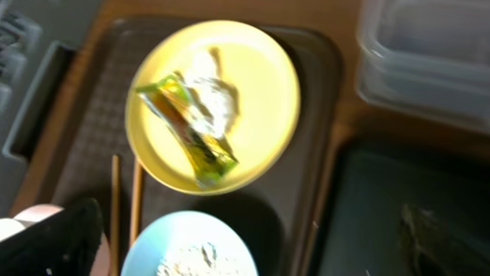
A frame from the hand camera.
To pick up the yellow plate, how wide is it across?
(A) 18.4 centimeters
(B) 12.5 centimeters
(A) 18.4 centimeters

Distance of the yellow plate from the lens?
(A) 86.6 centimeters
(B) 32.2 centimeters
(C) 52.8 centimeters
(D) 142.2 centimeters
(B) 32.2 centimeters

